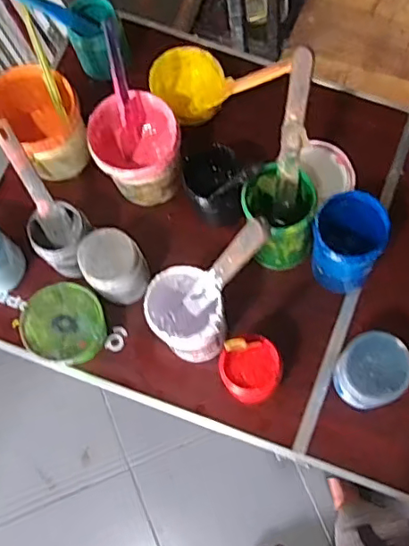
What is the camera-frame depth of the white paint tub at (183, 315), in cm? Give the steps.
Edges: (186, 265), (186, 362)
Actual span across the view ≈ 13.2 cm
Apparent span = 362 - 265 = 97 px
Focal length ≈ 550 px
Depth = focal length · actual span / apparent span = 550 · 13.2 / 97 = 74.8 cm
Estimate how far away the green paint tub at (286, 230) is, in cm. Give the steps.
Edges: (275, 162), (275, 270)
Actual span across the view ≈ 15.5 cm
Apparent span = 270 - 162 = 108 px
Depth = focal length · actual span / apparent span = 550 · 15.5 / 108 = 78.9 cm
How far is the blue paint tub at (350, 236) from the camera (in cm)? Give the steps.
Edges: (351, 190), (351, 293)
Actual span across the view ≈ 14.6 cm
Apparent span = 293 - 190 = 103 px
Depth = focal length · actual span / apparent span = 550 · 14.6 / 103 = 78.0 cm
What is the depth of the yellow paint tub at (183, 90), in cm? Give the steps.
Edges: (161, 54), (215, 114)
Actual span across the view ≈ 12.7 cm
Apparent span = √((215 - 161)² + (114 - 54)²) = 81 px
Depth = focal length · actual span / apparent span = 550 · 12.7 / 81 = 86.2 cm
